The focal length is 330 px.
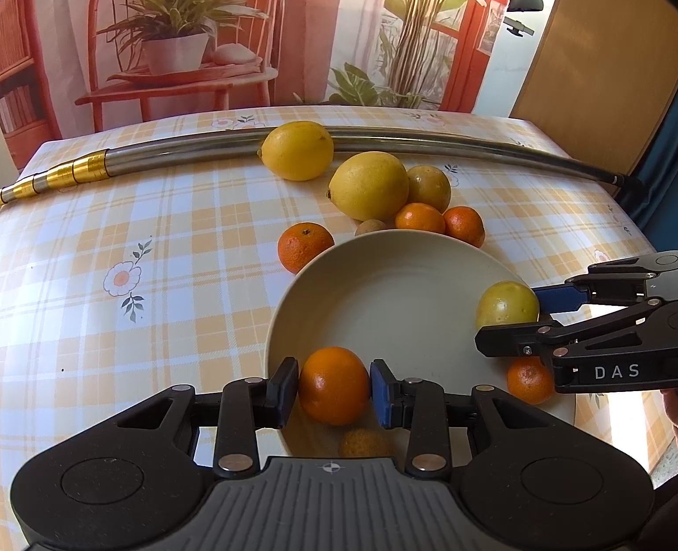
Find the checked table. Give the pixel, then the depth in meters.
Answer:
[141,342], 0.175 meters

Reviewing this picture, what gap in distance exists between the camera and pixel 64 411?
0.440 ft

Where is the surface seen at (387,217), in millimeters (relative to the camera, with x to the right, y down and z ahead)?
(37, -45, 247)

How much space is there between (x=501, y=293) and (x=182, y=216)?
244mm

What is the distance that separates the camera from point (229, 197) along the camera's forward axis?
0.874ft

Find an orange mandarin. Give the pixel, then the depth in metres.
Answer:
(334, 373), 0.136 metres

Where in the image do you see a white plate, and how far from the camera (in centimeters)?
(395,277), 22.7 centimeters

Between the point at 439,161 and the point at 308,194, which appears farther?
the point at 439,161

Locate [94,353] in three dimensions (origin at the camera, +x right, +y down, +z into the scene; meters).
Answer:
(-0.156, 0.048, 0.162)

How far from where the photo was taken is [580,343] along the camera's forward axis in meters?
0.11

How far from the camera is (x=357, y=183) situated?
234 millimetres

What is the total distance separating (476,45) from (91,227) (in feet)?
2.72

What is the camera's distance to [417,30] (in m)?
0.56

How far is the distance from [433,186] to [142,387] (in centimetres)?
25.6

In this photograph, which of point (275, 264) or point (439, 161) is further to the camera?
point (439, 161)

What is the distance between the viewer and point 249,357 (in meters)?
0.18

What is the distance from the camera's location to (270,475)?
0.178 ft

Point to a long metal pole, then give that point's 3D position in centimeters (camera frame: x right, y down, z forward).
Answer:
[185, 156], at (-14.7, -11.6, 27.7)

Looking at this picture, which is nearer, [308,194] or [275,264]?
[275,264]

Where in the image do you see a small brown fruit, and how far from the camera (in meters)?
[365, 444], 0.136 meters

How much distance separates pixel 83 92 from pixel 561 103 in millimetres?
1042

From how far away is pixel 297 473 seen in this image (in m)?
0.06
